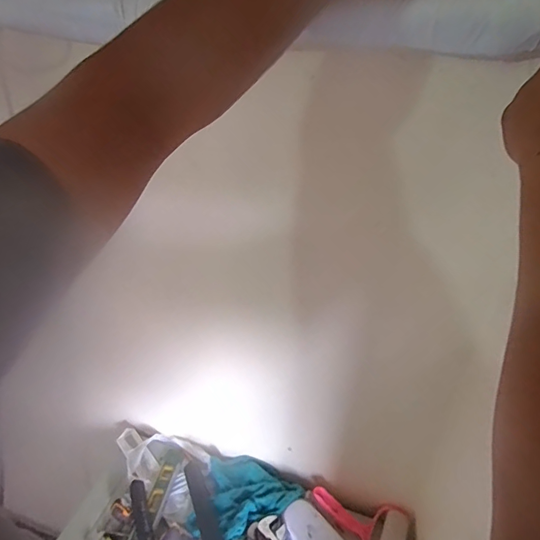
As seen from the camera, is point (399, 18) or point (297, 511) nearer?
point (399, 18)

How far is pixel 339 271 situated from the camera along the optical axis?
0.633m

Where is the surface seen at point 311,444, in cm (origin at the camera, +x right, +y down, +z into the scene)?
(7.9, 33.8, 83.7)

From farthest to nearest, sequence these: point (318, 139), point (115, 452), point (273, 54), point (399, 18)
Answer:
point (115, 452) > point (318, 139) > point (399, 18) > point (273, 54)

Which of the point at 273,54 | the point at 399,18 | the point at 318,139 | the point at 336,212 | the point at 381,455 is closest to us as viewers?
the point at 273,54

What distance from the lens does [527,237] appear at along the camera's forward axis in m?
0.273

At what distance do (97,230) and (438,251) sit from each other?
489 millimetres

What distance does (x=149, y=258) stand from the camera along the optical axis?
1.859 feet

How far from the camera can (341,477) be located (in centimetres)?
83.5

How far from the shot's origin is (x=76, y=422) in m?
0.864

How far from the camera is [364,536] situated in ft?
2.601

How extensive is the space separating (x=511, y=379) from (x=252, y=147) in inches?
15.39

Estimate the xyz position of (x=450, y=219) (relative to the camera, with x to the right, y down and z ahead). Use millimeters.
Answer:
(251, -75, 561)

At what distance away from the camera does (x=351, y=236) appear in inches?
23.66

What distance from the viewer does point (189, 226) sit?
56.3 centimetres

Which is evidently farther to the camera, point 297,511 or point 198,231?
point 297,511

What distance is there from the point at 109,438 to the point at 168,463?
13.7cm

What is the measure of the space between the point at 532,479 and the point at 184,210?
45.3cm

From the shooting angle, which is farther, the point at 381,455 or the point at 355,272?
the point at 381,455

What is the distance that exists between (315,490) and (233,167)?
2.160 ft

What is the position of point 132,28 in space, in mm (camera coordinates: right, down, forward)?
(-90, -158, 236)

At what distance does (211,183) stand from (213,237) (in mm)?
88

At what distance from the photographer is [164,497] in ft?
2.683
